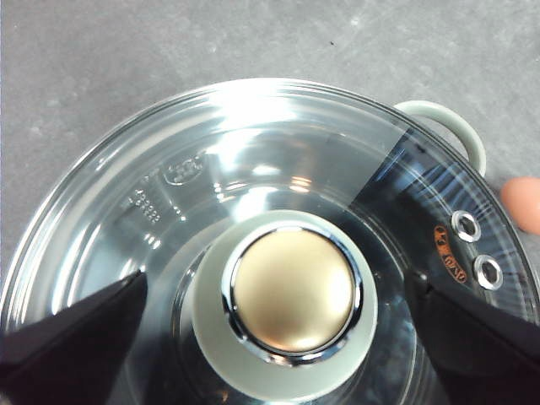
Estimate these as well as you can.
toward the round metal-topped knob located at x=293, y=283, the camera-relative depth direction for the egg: closer
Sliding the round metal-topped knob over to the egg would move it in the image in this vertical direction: up.
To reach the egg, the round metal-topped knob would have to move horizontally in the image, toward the right.
